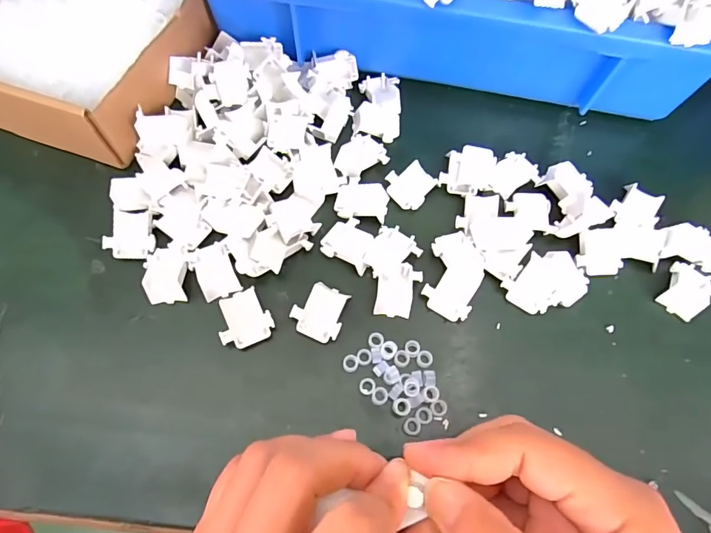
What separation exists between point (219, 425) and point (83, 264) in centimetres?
13.0

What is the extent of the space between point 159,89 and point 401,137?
0.553 ft

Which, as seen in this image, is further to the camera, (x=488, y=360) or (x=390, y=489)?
(x=488, y=360)

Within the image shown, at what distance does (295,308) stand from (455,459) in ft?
0.404

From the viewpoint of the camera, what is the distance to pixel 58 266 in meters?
0.270

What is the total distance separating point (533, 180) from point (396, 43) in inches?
5.40

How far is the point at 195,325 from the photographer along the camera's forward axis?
0.262 metres

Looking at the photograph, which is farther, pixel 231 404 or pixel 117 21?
pixel 117 21

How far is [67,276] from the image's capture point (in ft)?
0.881

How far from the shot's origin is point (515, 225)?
282 millimetres

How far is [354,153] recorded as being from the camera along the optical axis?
12.01 inches

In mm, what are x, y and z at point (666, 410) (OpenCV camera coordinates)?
(175, 81, 252)

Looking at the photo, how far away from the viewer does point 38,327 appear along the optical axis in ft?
0.842

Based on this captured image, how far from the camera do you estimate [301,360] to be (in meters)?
0.251

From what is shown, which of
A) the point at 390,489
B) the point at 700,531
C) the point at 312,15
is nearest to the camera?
the point at 390,489

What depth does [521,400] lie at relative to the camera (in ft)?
0.828

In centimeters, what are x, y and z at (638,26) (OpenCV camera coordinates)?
(16.5, -14.1, 25.6)

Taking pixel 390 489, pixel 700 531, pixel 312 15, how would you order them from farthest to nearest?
1. pixel 312 15
2. pixel 700 531
3. pixel 390 489

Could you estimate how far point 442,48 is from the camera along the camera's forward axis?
1.026 ft

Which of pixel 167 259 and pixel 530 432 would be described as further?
pixel 167 259

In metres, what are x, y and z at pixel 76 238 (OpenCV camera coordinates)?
(-0.175, -0.018, 0.281)

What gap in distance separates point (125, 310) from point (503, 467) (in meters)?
0.219

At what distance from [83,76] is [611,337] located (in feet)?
1.198
